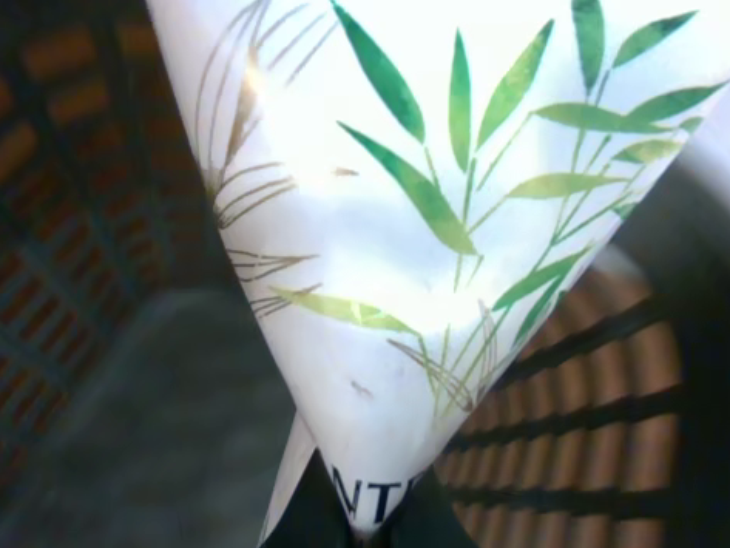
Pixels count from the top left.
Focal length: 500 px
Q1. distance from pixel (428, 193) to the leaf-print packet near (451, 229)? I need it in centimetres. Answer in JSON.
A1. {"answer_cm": 0.6}

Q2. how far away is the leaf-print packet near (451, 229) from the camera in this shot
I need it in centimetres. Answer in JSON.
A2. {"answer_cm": 6.7}

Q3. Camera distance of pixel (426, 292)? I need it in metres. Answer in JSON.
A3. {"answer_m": 0.068}

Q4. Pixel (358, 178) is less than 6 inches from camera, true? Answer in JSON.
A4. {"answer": true}

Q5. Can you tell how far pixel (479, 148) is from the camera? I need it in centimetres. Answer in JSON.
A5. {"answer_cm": 6.5}

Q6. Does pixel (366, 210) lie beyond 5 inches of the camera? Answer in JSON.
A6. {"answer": false}

